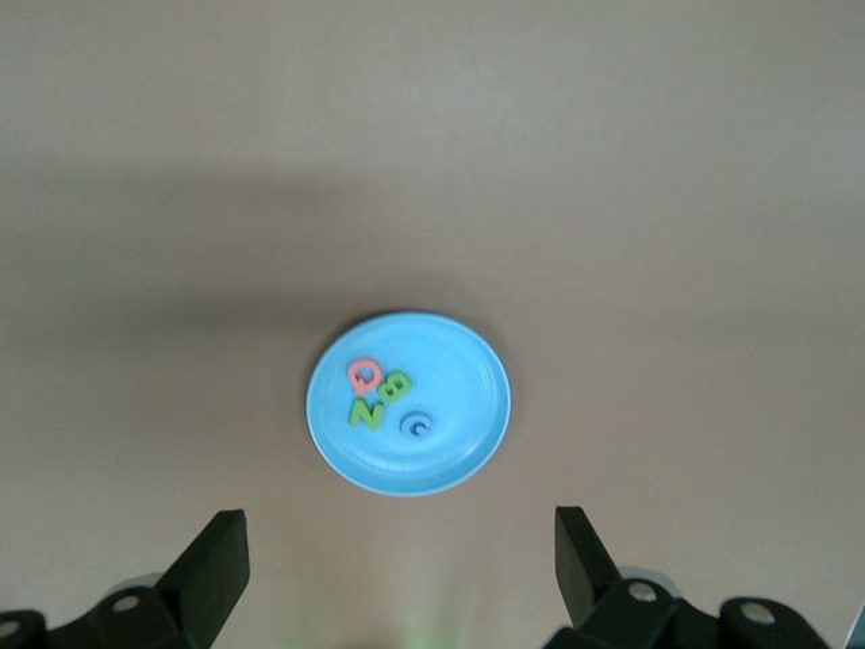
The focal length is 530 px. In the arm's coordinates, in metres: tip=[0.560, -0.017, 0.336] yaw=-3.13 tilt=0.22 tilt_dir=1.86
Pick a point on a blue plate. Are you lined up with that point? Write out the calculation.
Blue plate: pixel (461, 365)
Spot straight below the gripper: (398, 273)
Offset right in the picture ≈ 0.060 m
Offset up in the picture ≈ -0.093 m
Picture right, in the arm's axes = (cos(yaw), sin(yaw)) = (cos(-3.13), sin(-3.13)) = (-1.000, -0.012)
Picture up, in the arm's axes = (-sin(yaw), cos(yaw)) = (0.012, -1.000)
Move = offset right × picture right + offset up × picture up = 0.060 × (-1.000, -0.012) + (-0.093) × (0.012, -1.000) = (-0.061, 0.092) m
Goal = tip + move = (0.560, -0.017) + (-0.061, 0.092) = (0.499, 0.075) m
Distance to move = √((-0.061)² + 0.092²) = 0.110 m
Lined up (within 0.02 m)? 0.110 ≥ 0.02, so no
